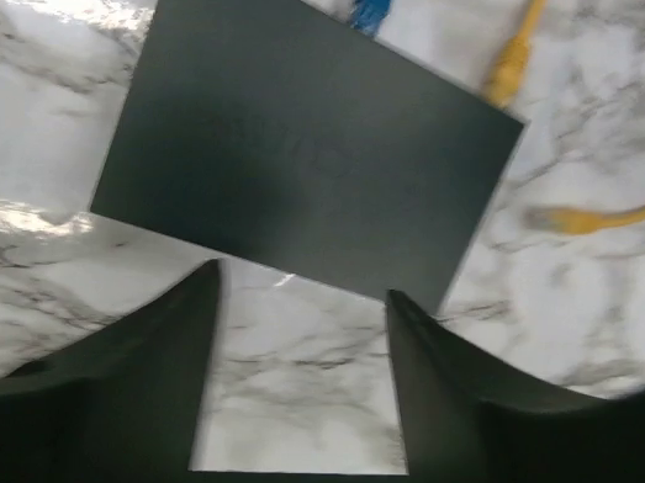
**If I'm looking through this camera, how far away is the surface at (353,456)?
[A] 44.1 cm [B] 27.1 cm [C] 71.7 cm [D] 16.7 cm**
[B] 27.1 cm

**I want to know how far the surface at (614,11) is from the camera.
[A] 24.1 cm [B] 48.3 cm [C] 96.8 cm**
[A] 24.1 cm

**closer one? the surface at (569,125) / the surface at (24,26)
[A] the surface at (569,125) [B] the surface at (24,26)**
[B] the surface at (24,26)

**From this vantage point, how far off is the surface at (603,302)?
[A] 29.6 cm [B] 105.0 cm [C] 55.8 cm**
[A] 29.6 cm

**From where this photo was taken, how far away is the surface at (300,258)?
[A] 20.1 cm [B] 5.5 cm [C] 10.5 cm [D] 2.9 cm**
[A] 20.1 cm

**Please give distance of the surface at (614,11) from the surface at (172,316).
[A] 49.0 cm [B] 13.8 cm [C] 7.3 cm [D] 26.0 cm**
[D] 26.0 cm

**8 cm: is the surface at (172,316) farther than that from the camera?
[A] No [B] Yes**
[B] Yes

